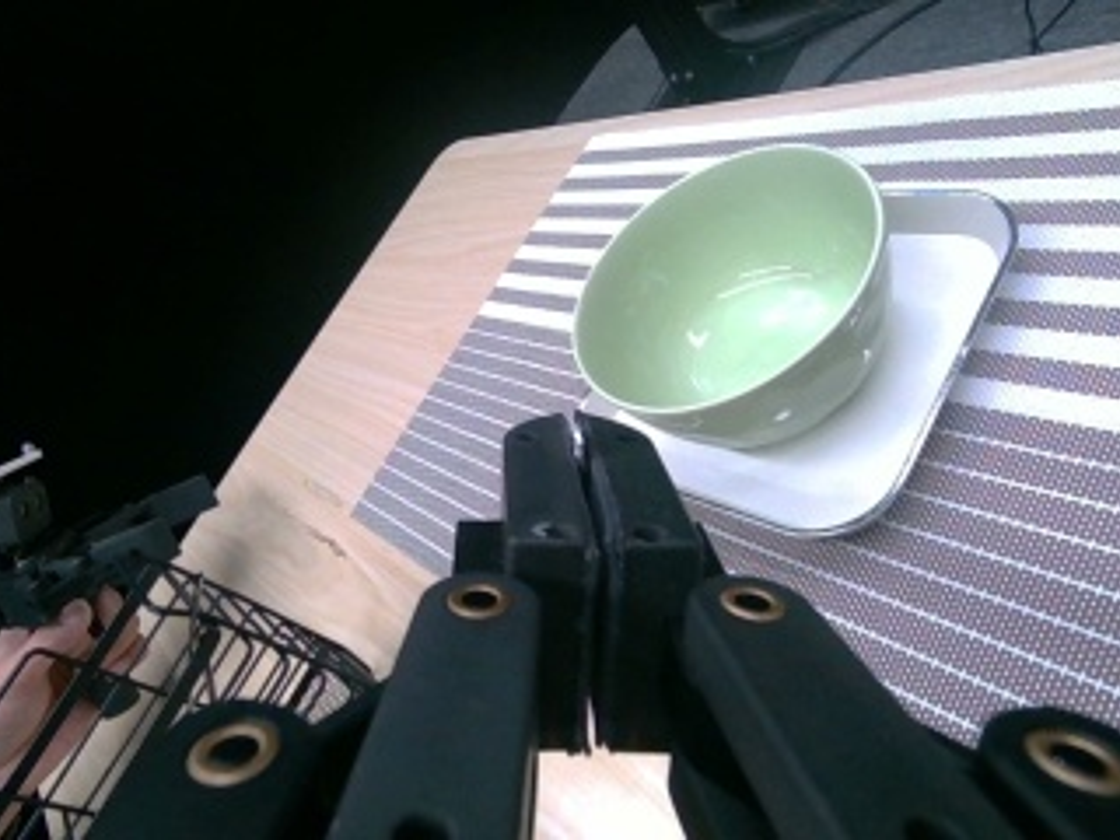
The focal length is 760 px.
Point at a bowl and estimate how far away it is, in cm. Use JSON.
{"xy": [733, 306], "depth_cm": 33.3}
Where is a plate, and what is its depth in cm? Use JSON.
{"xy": [810, 484], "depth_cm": 28.4}
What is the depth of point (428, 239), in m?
0.593
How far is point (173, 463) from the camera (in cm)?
117.2
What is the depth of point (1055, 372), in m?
0.252
